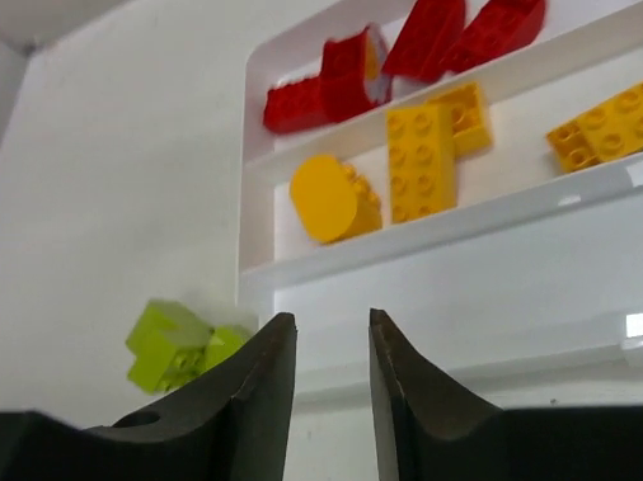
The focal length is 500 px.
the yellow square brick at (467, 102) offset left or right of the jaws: Right by 7.3 cm
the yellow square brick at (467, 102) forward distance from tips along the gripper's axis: 16.8 cm
